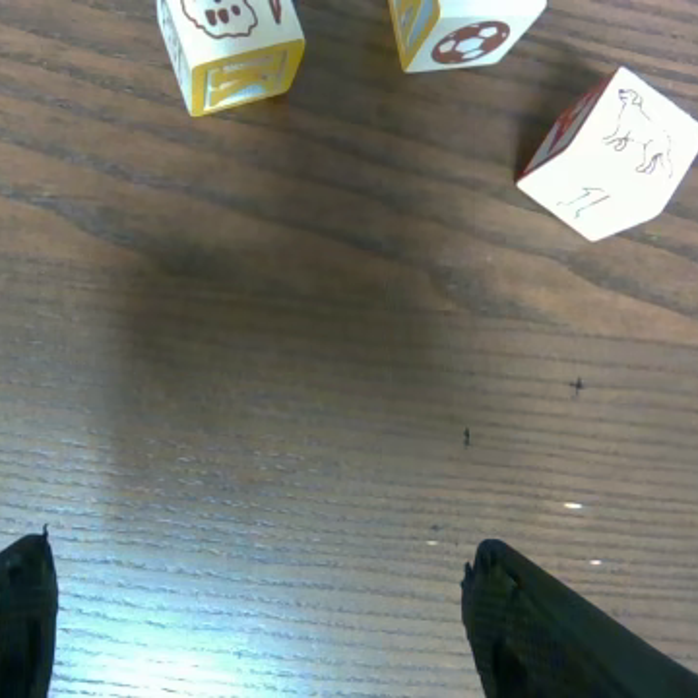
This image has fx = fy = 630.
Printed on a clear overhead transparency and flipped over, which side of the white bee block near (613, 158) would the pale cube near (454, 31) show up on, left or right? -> right
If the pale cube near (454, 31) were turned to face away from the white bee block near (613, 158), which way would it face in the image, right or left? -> left
